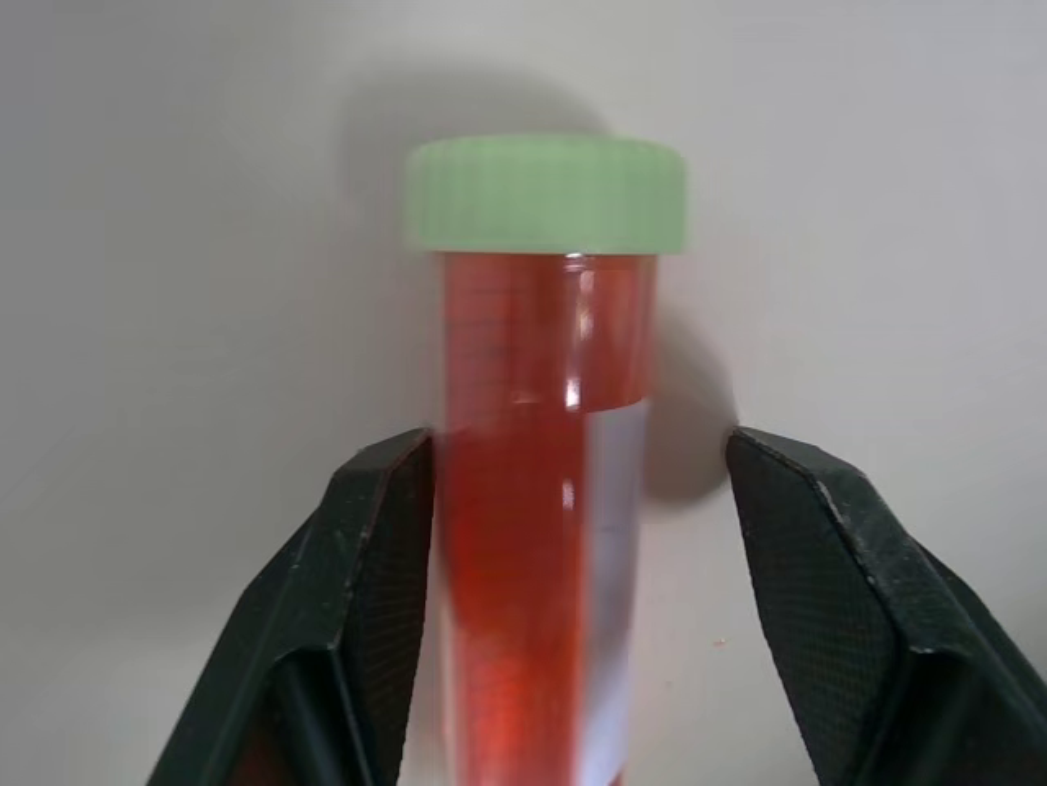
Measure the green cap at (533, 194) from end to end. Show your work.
Physical size ≈ 3.6 cm
Edge pixels: (408, 194), (684, 194)
Size in pixels = 684 - 408 = 276 px
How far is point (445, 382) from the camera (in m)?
0.09
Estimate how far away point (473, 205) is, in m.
0.07
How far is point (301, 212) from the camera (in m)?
0.09
